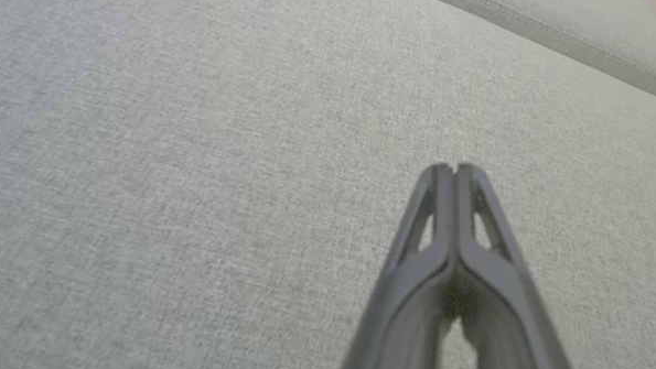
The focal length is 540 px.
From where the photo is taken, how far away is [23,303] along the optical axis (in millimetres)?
183

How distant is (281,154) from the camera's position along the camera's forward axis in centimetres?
24.6

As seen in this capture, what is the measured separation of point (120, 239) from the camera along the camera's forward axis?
7.97 inches

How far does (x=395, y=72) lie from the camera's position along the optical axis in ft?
1.045

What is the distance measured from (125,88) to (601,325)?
9.17 inches

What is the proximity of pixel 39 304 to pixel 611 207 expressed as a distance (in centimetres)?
26.3

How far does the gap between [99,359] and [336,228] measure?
90mm

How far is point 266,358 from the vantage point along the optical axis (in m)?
0.188

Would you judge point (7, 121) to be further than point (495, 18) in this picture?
No

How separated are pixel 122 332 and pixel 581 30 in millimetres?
616

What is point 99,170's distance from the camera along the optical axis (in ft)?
0.717

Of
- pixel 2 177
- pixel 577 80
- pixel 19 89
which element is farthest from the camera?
pixel 577 80

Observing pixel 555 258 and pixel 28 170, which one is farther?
pixel 555 258

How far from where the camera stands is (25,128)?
224 millimetres

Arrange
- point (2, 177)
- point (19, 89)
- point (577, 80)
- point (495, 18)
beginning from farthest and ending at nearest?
point (495, 18) → point (577, 80) → point (19, 89) → point (2, 177)

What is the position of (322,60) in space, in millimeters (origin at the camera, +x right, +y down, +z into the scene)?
(-3, -70, 305)

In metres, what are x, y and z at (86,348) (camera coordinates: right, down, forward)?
(-0.068, 0.047, 0.179)

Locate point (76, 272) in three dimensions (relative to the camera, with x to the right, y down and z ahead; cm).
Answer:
(-7.7, 2.7, 19.2)

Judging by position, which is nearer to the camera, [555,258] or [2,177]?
[2,177]

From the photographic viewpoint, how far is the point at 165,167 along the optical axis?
22.6 cm

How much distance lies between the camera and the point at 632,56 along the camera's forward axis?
24.28 inches

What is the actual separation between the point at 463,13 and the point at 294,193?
294 mm

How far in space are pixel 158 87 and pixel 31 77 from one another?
4.7cm
